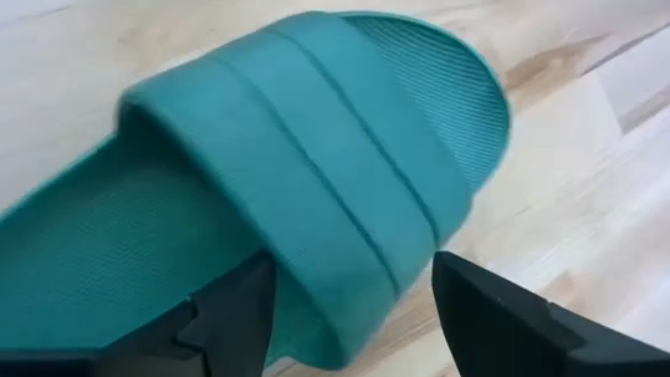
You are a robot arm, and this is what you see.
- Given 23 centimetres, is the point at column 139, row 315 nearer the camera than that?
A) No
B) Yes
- B
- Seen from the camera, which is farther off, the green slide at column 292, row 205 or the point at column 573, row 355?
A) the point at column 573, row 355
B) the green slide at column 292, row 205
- B
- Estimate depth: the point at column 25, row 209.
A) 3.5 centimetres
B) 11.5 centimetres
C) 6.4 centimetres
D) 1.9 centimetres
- B
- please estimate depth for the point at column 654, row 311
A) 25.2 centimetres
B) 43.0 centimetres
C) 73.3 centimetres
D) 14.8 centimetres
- A
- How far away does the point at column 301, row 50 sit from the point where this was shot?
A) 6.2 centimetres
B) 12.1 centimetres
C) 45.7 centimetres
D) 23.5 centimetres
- B
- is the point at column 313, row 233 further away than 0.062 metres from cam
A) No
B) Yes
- B
